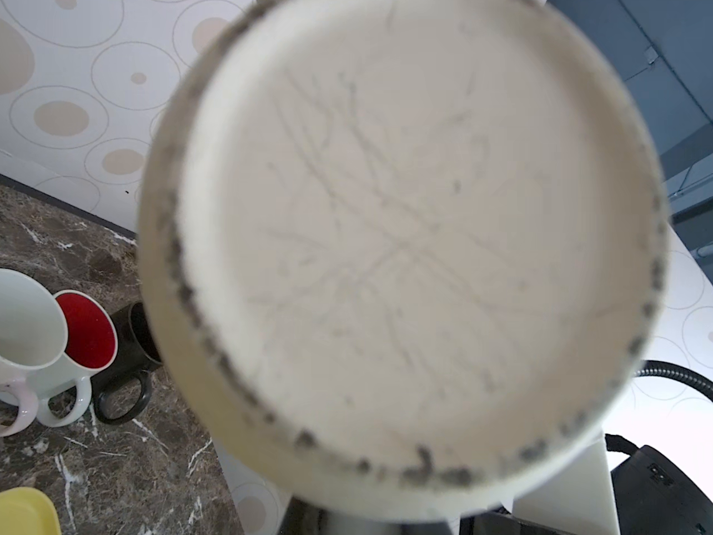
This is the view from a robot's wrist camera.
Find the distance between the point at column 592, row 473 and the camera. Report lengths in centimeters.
Maybe 18.7 centimeters.
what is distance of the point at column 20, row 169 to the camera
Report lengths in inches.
It's about 20.4 inches away.
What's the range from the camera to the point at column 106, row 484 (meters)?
Around 0.423 meters.
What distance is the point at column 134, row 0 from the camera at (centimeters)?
41.3 centimeters or so.
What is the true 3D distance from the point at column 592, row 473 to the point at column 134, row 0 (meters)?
My estimate is 0.570 meters.
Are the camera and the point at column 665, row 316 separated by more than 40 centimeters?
Yes.
